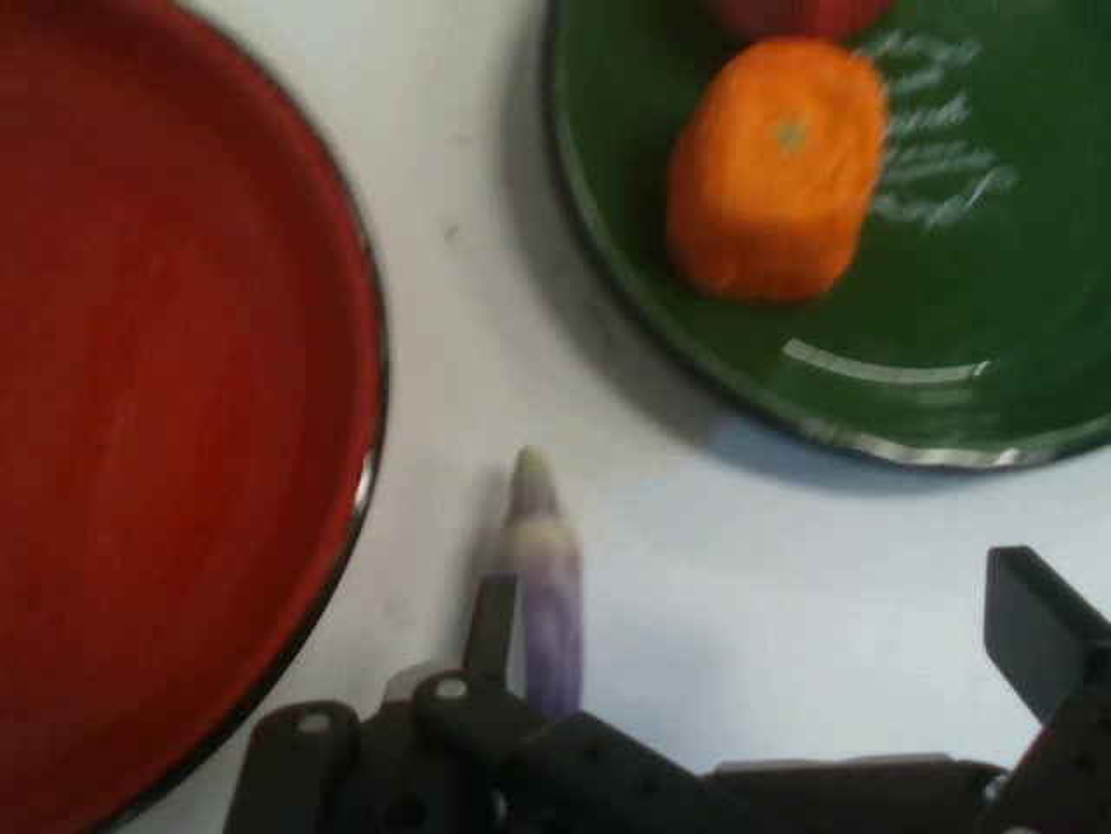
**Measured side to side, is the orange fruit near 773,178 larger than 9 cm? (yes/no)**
No

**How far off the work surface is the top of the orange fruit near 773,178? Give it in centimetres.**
4.9

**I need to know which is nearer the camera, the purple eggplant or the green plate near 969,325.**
purple eggplant

